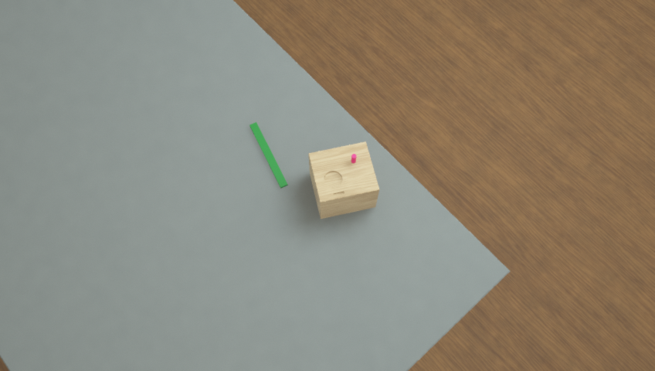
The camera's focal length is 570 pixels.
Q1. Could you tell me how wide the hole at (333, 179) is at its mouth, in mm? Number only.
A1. 30

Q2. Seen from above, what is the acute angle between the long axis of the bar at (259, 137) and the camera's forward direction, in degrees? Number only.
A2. 27

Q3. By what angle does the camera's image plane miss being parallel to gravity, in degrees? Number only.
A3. 67

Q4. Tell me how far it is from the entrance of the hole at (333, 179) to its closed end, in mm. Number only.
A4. 4

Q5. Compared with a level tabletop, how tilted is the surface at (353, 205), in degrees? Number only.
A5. 90

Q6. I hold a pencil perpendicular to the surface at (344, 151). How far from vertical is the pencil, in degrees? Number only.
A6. 0

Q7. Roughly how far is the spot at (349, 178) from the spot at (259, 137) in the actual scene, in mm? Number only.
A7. 206

